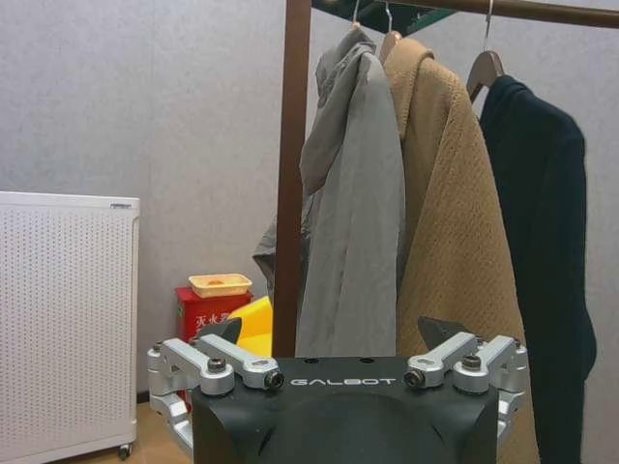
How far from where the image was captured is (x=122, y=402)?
1.605 metres

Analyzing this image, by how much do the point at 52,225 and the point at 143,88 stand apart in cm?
80.7

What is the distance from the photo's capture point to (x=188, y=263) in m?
2.028

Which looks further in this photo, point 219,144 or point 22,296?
point 219,144

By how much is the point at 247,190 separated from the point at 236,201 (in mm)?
85

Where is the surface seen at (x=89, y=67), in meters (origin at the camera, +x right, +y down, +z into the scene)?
(-0.993, -0.768, 1.684)

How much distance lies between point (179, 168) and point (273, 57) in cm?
79.7

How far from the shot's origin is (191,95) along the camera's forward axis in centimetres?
190.6

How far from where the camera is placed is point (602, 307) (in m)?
1.468

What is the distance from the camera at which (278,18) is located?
6.640 feet

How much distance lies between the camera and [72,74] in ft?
5.436

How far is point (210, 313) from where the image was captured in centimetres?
189.7

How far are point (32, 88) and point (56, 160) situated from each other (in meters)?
0.306

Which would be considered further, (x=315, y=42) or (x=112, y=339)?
(x=315, y=42)

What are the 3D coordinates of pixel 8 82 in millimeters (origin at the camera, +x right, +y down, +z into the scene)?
(-1252, -646, 1557)

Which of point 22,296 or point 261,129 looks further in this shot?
point 261,129

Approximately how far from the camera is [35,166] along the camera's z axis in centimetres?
164.0

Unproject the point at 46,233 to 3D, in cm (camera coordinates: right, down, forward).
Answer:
(-95.9, -2.0, 136.7)

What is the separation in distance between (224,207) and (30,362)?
3.562 feet

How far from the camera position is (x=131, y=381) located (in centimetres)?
153.1

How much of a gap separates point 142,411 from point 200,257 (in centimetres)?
79.5
